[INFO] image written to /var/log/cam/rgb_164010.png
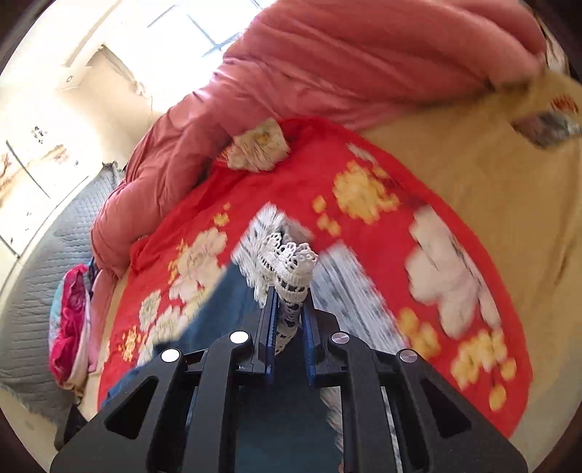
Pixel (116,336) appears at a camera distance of 450 millimeters.
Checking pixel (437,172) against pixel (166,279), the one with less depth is pixel (437,172).
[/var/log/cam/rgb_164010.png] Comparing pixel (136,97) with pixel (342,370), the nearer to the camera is pixel (342,370).
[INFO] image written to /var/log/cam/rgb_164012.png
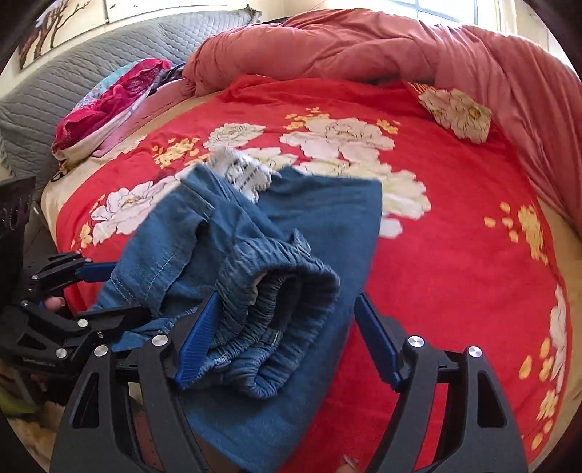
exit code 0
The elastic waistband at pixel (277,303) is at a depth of 115 millimeters.
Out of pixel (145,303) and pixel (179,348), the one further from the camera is pixel (145,303).
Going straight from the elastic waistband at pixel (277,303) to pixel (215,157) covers 164 millimeters.
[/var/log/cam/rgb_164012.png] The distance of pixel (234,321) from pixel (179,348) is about 42 millimeters.
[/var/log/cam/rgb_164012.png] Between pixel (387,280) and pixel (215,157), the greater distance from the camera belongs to pixel (215,157).
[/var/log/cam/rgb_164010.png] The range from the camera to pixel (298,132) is 405 millimeters.
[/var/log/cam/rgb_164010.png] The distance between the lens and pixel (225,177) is 502 millimeters.
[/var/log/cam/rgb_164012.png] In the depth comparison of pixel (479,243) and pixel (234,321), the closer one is pixel (234,321).
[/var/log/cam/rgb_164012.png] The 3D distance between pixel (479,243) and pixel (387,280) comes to 120 millimeters.
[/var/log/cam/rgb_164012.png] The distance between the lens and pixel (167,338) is 69 millimeters.
